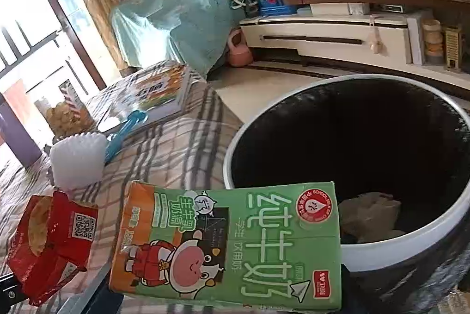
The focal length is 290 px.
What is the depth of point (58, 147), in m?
0.304
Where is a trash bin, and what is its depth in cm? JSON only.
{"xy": [387, 135], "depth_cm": 25.0}
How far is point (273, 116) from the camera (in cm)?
26.7
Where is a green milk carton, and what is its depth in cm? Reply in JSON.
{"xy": [261, 247], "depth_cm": 9.8}
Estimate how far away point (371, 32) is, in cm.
100.6
